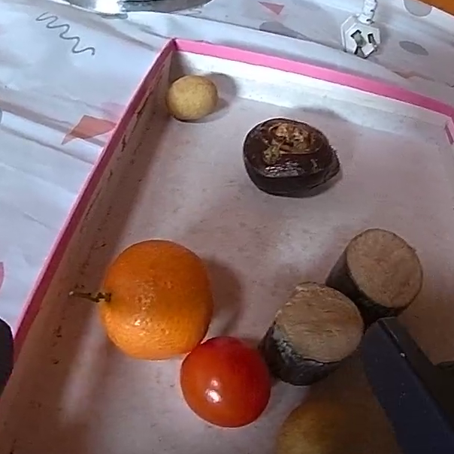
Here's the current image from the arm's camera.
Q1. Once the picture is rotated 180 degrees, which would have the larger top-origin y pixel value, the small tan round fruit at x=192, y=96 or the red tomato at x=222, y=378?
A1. The small tan round fruit.

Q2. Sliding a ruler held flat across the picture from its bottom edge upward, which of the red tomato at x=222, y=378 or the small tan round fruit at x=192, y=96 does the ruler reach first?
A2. The red tomato.

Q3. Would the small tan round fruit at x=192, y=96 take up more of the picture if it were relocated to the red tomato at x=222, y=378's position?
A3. Yes.

